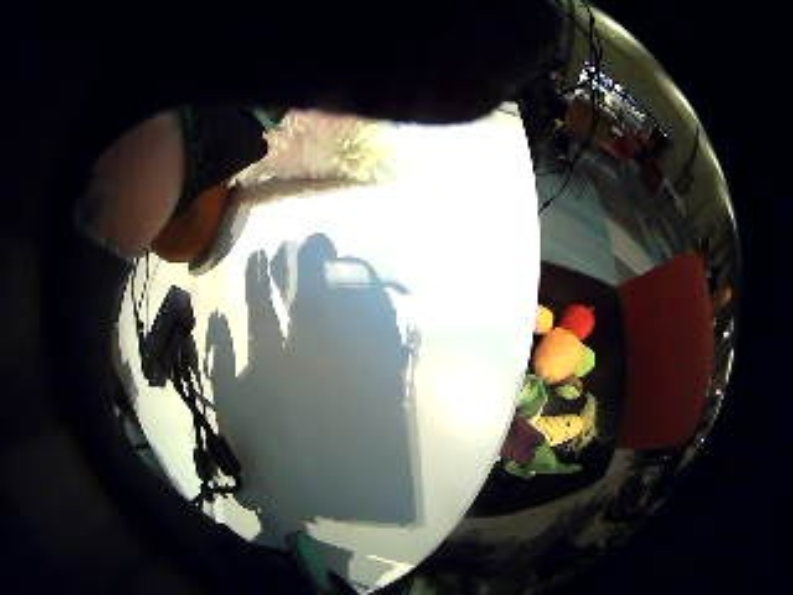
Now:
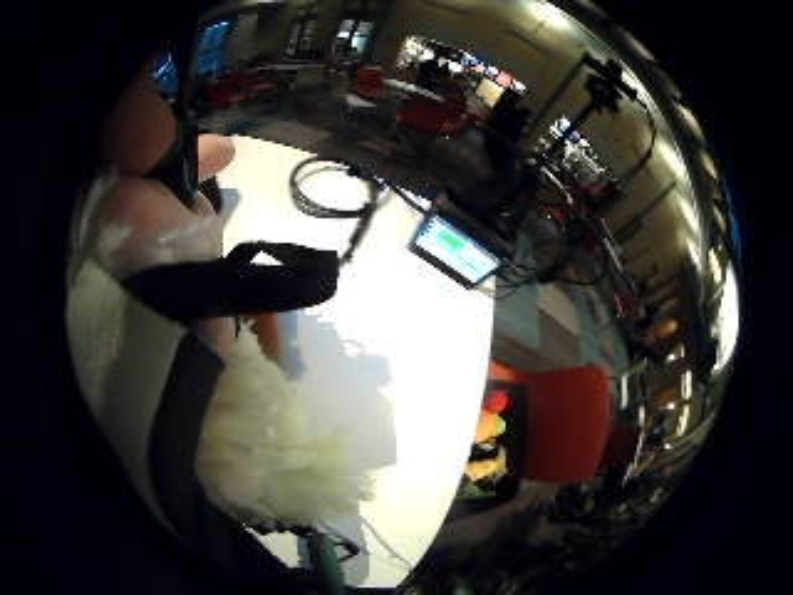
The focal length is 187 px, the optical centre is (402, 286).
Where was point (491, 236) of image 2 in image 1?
moved
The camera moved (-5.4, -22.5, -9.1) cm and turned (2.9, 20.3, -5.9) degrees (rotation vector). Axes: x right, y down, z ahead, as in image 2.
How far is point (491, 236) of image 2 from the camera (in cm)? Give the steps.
In image 1: it moved, so can't triangulate
Estimated depth ≈ 22.6 cm
